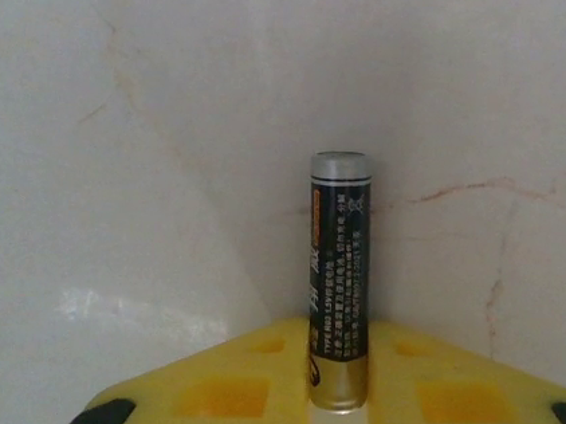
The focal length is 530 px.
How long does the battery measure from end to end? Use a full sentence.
At its longest, the battery measures roughly 4.2 cm.

